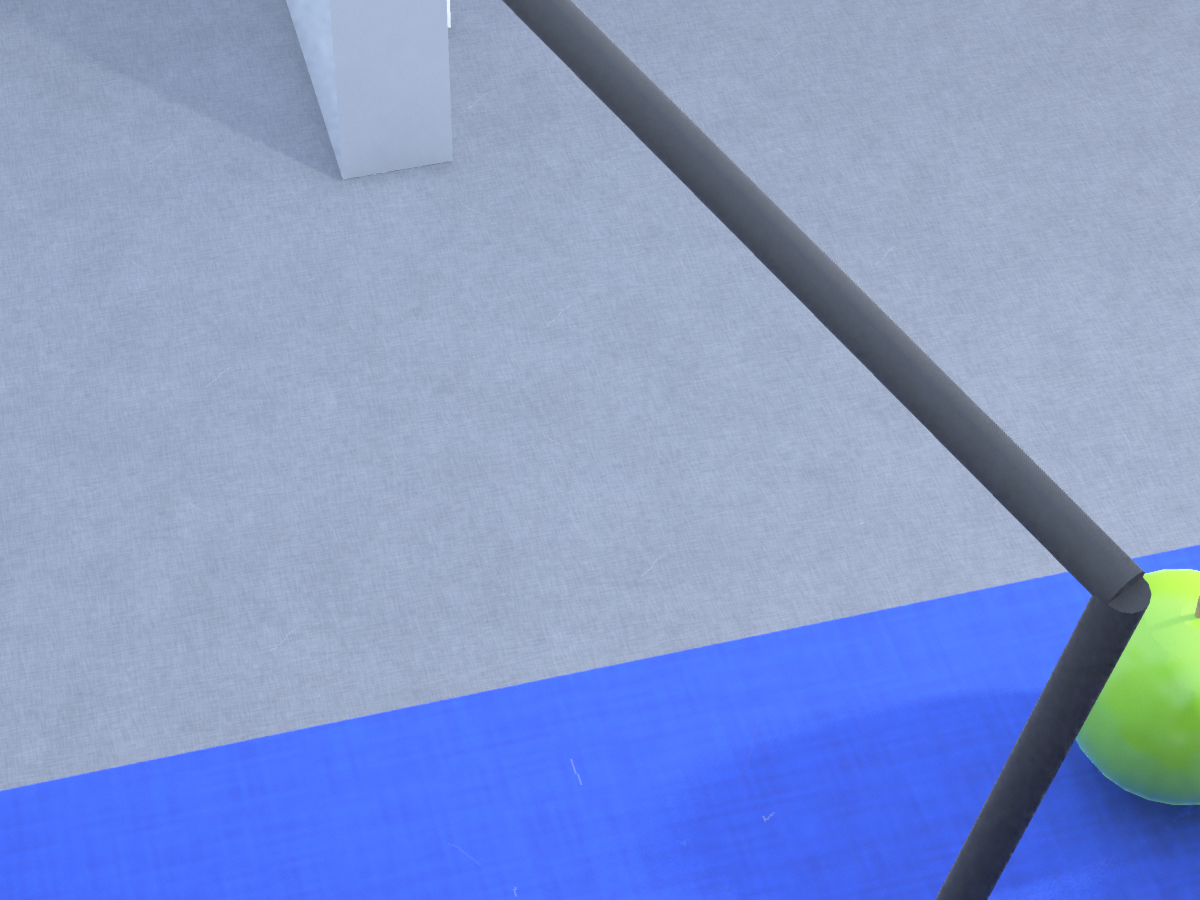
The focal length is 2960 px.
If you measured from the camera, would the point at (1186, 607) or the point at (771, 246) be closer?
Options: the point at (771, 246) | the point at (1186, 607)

the point at (771, 246)

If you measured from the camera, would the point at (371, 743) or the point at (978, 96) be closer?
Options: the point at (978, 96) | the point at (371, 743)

the point at (371, 743)

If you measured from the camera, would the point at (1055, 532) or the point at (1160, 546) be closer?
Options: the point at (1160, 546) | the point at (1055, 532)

the point at (1055, 532)

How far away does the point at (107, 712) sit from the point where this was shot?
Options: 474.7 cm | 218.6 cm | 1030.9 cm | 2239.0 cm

218.6 cm

